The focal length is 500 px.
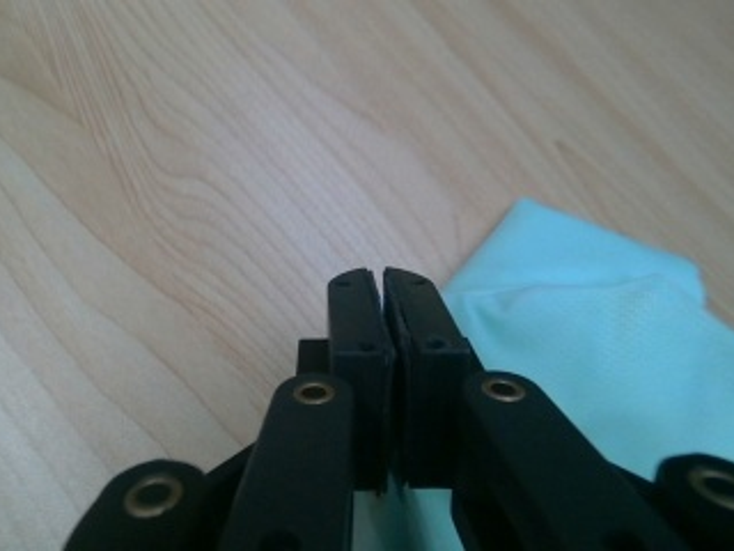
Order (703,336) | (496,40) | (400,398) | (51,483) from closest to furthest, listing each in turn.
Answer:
(400,398)
(51,483)
(703,336)
(496,40)

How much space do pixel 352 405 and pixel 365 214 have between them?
0.368ft

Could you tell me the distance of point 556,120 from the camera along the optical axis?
0.705 feet

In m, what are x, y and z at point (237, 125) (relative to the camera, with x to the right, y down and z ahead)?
(-0.047, -0.055, 0.179)

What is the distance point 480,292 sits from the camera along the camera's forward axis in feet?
0.560

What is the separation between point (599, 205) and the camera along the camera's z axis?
0.201 metres

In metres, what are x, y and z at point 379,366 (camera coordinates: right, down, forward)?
(0.002, 0.014, 0.080)

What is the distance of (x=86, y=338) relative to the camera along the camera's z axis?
13.8cm

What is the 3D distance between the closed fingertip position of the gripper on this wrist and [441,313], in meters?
0.025

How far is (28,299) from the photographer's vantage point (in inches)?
5.44

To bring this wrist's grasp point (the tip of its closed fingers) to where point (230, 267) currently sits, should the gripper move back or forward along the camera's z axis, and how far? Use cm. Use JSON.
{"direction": "forward", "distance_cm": 4.3}

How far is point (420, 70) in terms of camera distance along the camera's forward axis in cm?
21.0

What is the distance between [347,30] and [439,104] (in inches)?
2.01

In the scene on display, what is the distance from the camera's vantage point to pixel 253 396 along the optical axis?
14.2 centimetres

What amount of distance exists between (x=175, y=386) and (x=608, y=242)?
160mm

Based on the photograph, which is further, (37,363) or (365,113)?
(365,113)

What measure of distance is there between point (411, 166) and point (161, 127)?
9.2 centimetres

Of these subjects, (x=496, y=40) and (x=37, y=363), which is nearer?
(x=37, y=363)

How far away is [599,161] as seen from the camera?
8.30 inches

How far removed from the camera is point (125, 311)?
14.3 centimetres

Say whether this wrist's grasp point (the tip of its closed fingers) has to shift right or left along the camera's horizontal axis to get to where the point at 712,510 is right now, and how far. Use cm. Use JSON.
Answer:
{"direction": "right", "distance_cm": 3.7}

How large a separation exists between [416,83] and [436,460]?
16.6cm

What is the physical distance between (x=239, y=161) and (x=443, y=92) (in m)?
0.091

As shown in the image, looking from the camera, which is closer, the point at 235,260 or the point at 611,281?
the point at 235,260

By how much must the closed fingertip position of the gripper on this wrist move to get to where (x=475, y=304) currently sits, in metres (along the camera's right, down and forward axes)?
(0.036, 0.001, 0.056)

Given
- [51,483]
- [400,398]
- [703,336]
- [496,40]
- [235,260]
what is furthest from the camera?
[496,40]

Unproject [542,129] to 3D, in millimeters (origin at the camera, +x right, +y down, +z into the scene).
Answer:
(72, -60, 211)
